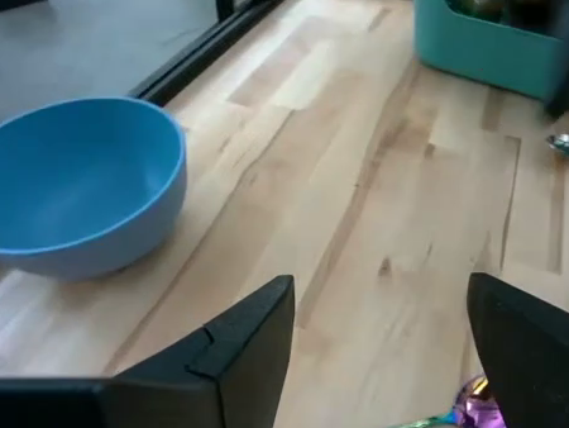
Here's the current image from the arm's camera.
Query: Sideways and up-down adjustment to point the claw at the spoon seen at <474, 415>, in cm? Round it. Number only. Count right and down as positive.
Result: [+7, +13]
Query: Determine if the end effector, advanced 20 cm along its pointing direction, would still be short of the spoon seen at <474, 415>.
Result: No
